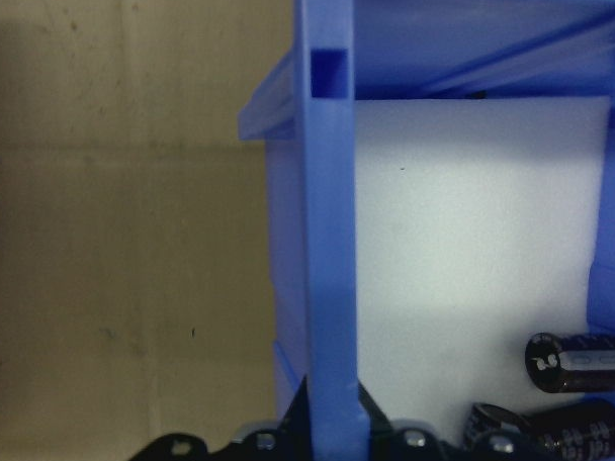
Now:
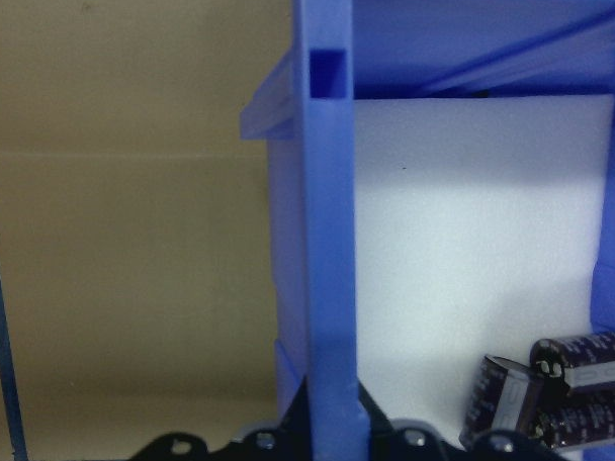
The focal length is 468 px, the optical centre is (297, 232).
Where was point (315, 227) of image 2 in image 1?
moved
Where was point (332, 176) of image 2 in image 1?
moved
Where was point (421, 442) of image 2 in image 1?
on the gripper
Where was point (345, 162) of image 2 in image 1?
moved
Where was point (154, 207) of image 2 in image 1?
out of view
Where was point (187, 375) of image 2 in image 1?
out of view
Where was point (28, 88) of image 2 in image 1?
out of view
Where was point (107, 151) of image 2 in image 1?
out of view
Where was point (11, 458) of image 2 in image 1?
out of view
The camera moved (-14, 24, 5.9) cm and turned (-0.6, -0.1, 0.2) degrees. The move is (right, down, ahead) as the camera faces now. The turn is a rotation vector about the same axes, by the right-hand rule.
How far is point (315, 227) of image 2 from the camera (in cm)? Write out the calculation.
Match in image 1: it moved, so can't triangulate
Estimated depth ≈ 9.8 cm
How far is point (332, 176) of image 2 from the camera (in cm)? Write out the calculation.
Match in image 1: it moved, so can't triangulate
Estimated depth ≈ 9.7 cm
